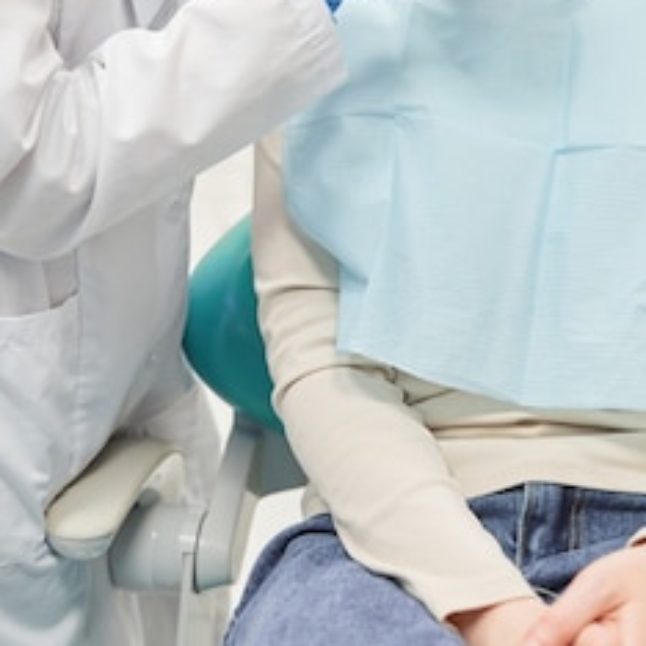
### Estimate the true distance between the sweater sleeve at (365,432) and the light blue dental bib at (572,178). In feet, please.
Best guess: 0.8ft.

